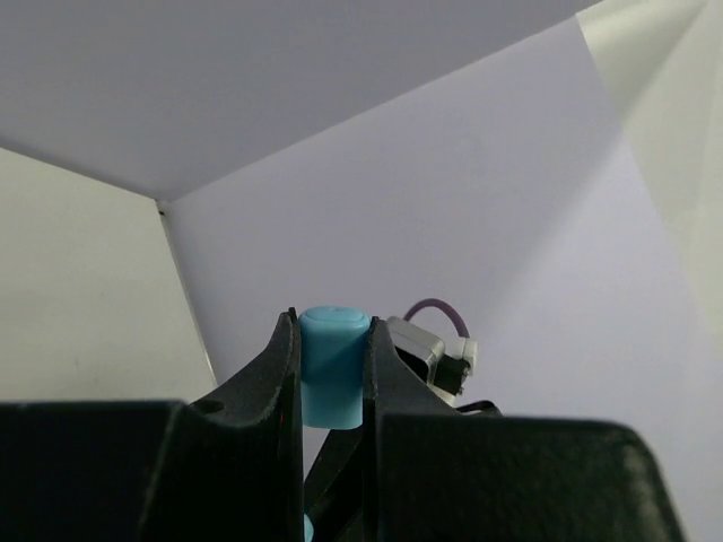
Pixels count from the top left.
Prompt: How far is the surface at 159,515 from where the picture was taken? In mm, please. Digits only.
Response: 30

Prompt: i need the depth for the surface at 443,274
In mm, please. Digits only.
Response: 821

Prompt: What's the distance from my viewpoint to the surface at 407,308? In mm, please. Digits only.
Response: 829

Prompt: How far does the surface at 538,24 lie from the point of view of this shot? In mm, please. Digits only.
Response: 783

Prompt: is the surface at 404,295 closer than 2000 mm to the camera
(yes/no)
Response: yes

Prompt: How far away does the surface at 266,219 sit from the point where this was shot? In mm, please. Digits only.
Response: 889

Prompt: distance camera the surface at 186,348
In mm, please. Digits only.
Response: 791

